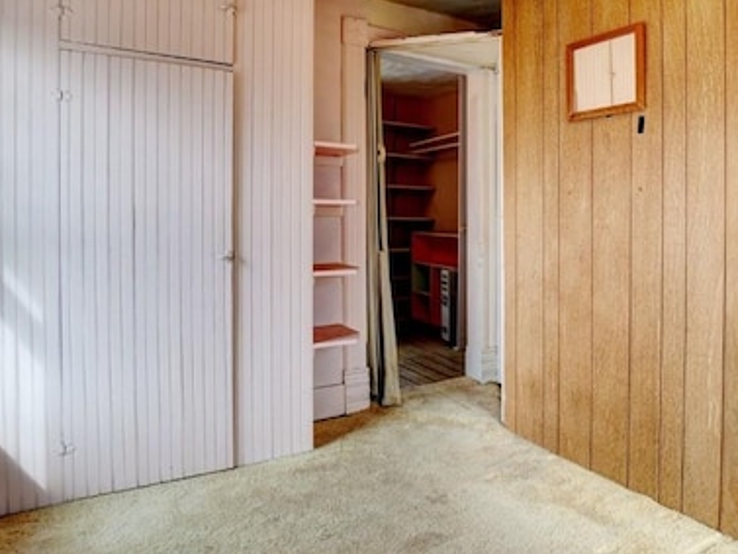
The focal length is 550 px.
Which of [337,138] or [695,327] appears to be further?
[337,138]

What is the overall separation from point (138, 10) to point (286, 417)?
2.09 meters

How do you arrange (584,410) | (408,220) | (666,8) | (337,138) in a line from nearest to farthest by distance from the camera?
(666,8) → (584,410) → (337,138) → (408,220)

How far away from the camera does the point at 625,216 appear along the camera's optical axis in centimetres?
238

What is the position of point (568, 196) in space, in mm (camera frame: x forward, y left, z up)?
(2669, -1008, 405)

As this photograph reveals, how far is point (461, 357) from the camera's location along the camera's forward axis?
4.90 meters

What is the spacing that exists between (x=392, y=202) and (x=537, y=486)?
445cm

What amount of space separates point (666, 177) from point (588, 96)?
22.6 inches

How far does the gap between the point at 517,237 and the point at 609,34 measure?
1140 mm

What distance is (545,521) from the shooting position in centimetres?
224

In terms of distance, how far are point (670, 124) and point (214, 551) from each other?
2443 millimetres

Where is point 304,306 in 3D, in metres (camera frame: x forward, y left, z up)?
(3.04, 0.33, -0.15)

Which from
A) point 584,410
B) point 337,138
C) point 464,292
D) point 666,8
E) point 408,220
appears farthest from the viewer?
point 408,220

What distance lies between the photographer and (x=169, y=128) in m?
2.62

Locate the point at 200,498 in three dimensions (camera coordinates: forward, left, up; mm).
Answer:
(2589, 720, -959)

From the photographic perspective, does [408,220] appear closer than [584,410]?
No

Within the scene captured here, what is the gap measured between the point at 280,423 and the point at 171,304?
2.77 feet

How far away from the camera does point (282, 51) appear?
2.87 meters

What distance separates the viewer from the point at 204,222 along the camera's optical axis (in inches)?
107

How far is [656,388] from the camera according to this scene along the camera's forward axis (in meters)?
2.30

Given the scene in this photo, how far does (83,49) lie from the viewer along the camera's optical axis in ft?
8.07

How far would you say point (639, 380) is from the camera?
2.38 metres

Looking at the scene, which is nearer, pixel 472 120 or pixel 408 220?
pixel 472 120
